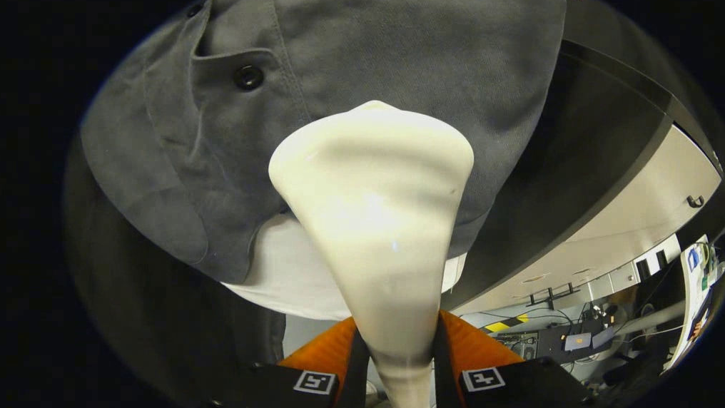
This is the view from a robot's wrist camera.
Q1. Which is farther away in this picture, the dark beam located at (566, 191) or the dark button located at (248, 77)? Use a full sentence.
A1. Of the dark beam located at (566, 191) and the dark button located at (248, 77), the more remote from the camera is the dark beam.

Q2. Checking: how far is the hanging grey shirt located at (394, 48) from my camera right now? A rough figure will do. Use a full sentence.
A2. From where the picture was taken, the hanging grey shirt located at (394, 48) is about 9 cm away.

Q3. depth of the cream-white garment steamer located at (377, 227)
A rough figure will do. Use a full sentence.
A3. Looking through the camera, the cream-white garment steamer located at (377, 227) is about 11 cm away.

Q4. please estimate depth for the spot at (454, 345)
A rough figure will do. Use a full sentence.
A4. The spot at (454, 345) sits 8 cm from the camera.

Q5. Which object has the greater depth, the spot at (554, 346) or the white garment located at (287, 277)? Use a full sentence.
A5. Ranking the spot at (554, 346) and the white garment located at (287, 277) by depth, the farther comes out as the spot at (554, 346).

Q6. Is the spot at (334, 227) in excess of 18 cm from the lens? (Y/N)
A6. N.

